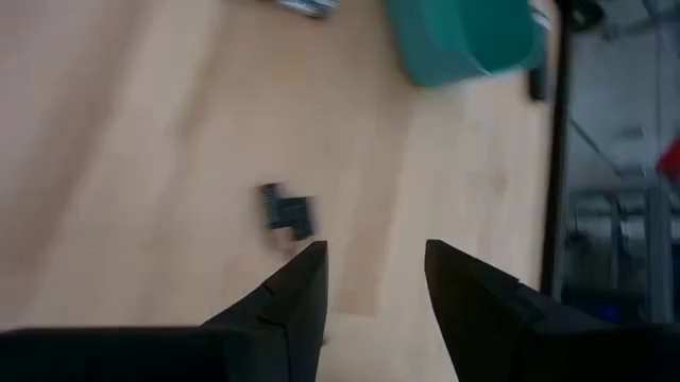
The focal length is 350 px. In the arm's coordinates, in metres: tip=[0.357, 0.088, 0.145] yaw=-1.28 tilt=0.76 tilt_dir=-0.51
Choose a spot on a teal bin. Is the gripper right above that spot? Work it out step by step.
Teal bin: pixel (465, 38)
Going straight down, the gripper lands at: (229, 246)
Error right in the picture ≈ 0.266 m
Error up in the picture ≈ 0.245 m
Picture right, in the arm's axes = (cos(yaw), sin(yaw)) = (cos(-1.28), sin(-1.28)) = (0.287, -0.958)
Picture up, in the arm's axes = (-sin(yaw), cos(yaw)) = (0.958, 0.287)
Move = error right × picture right + error up × picture up = 0.266 × (0.287, -0.958) + 0.245 × (0.958, 0.287) = (0.311, -0.185) m
Target = tip + move = (0.357, 0.088) + (0.311, -0.185) = (0.668, -0.097) m
Length of the move = √(0.311² + (-0.185)²) = 0.362 m
Lined up (within 0.02 m)? 0.362 ≥ 0.02, so no
